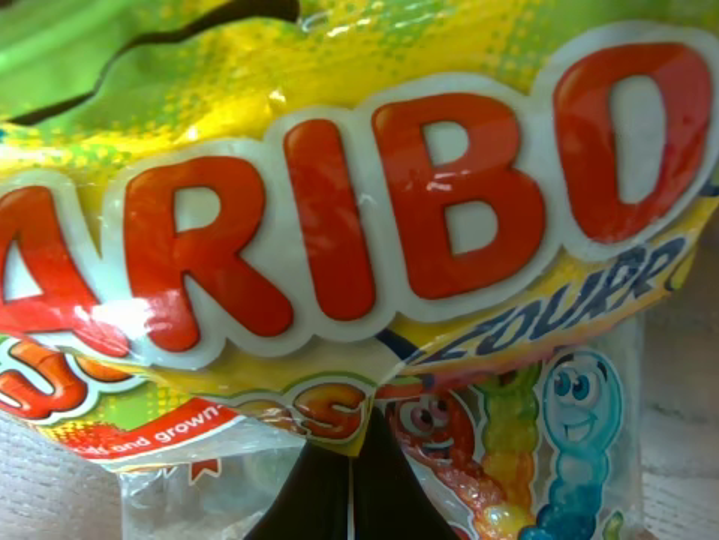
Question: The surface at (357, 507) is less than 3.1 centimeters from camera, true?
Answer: no

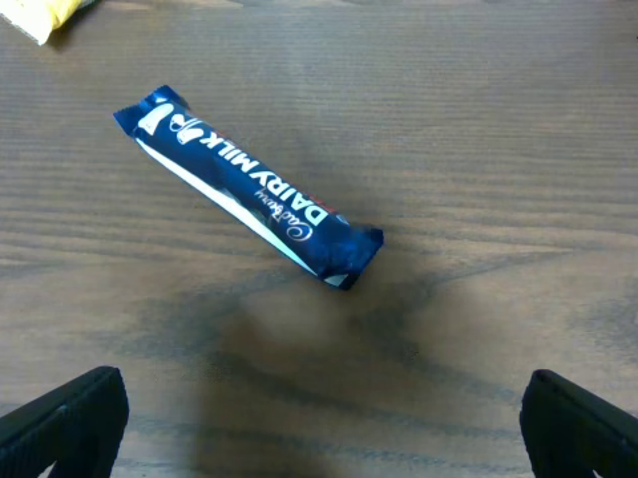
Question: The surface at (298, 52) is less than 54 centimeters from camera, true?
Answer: yes

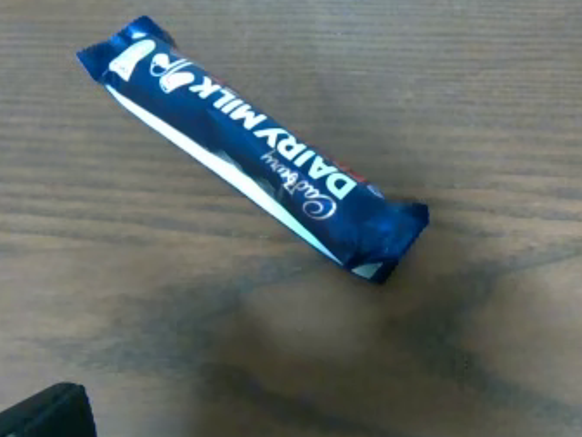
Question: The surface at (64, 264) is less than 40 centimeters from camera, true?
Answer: yes

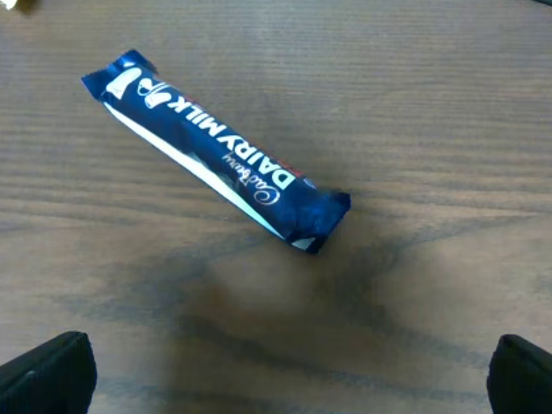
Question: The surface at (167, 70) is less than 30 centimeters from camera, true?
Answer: yes

